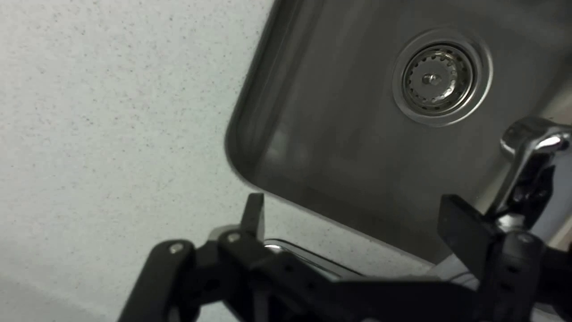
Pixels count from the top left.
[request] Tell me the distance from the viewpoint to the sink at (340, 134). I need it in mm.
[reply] 426 millimetres
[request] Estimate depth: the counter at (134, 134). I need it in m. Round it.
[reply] 0.29 metres
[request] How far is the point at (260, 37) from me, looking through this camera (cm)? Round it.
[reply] 26 centimetres
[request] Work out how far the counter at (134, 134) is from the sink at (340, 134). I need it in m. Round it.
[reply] 0.25 metres
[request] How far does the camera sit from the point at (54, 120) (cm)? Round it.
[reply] 30 centimetres
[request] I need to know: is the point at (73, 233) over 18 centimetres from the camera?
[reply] yep
